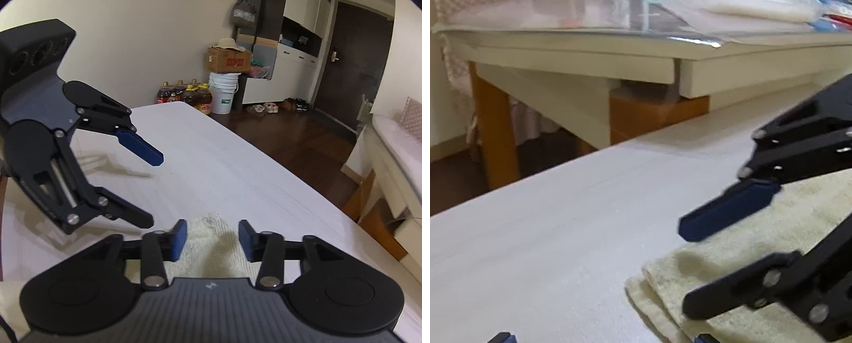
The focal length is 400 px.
### Could you estimate how far the point at 663,110 is from the camera? In millimeters, please. Format: JSON
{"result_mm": 404}

### Let me know the depth of the white table at pixel 496,266. In millimeters, please. Format: JSON
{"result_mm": 225}

### What's the camera's distance to the cream towel at pixel 761,340? In millimeters, please. Format: JSON
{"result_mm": 179}

### How far off is the point at 620,254 from whoever took this picture? In millimeters, please. Format: JSON
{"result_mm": 236}

### Checking: how far is the point at 771,157 from my camera right now? In millimeters, please. Format: JSON
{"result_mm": 202}

### Along the optical axis, what's the offset from the point at 449,303 to the point at 592,211? In millimeters, please. Format: JSON
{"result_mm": 78}

### Determine whether the point at 518,183 or the point at 770,232 is closer to the camera. Format: JSON
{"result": "point at 770,232"}

